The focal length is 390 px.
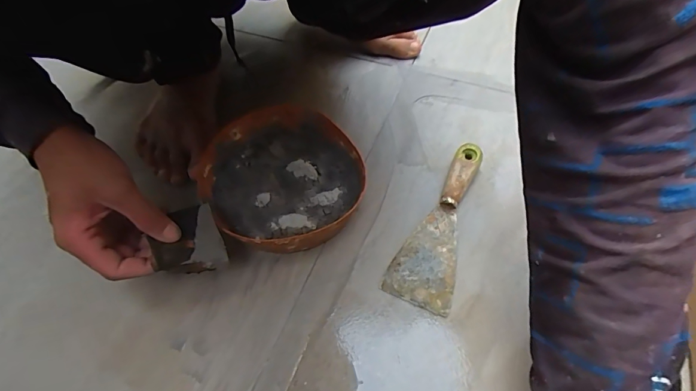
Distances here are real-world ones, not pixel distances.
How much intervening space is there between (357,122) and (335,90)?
0.234 feet

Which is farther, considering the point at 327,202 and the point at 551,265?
the point at 327,202

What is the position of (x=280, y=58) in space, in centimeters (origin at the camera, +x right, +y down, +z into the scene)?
(-11.0, -22.2, 62.8)

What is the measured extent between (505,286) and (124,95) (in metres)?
0.621

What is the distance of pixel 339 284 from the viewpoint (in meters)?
0.391

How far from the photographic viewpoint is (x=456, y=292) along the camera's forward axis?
38.2cm

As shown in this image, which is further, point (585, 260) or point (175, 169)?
point (175, 169)

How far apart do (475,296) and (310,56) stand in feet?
1.453

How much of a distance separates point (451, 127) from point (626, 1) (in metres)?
0.323

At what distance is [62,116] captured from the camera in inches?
12.90

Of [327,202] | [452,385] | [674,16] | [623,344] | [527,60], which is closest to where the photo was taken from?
[674,16]

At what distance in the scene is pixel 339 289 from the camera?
0.388 meters

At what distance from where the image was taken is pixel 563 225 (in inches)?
9.78

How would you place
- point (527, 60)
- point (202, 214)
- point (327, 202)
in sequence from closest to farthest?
1. point (527, 60)
2. point (202, 214)
3. point (327, 202)

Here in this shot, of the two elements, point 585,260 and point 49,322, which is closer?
point 585,260

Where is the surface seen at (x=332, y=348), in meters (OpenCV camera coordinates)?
(-0.014, 0.141, 0.355)

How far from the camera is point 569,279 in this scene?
9.56 inches

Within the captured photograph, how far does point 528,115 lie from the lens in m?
0.269

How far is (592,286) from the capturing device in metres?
0.228

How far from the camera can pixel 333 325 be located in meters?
0.367

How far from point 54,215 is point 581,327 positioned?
1.274 feet

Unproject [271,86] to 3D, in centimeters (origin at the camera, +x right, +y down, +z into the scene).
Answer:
(-11.6, -16.5, 58.8)

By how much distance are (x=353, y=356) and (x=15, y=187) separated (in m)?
0.451
